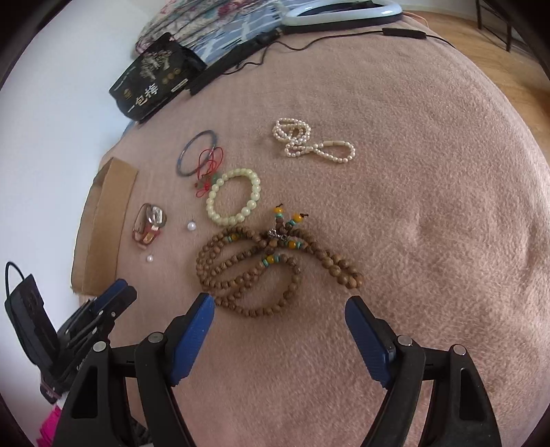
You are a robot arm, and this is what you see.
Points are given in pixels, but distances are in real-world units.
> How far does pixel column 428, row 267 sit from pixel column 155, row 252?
approx 27.9 cm
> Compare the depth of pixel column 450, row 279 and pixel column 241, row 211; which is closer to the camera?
Pixel column 450, row 279 is nearer.
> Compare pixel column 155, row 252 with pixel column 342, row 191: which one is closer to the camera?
Pixel column 342, row 191, it seems.
